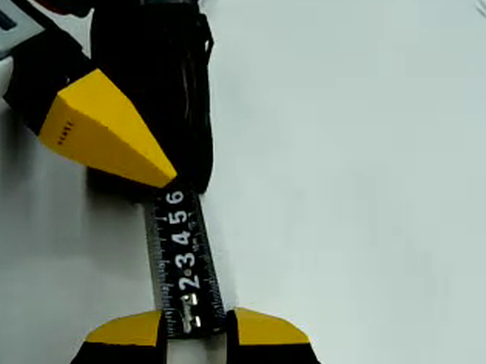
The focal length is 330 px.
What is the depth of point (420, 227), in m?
0.14
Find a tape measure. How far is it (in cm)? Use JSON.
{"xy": [182, 264], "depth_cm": 12.3}
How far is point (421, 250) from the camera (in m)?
0.13
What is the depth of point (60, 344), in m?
0.12
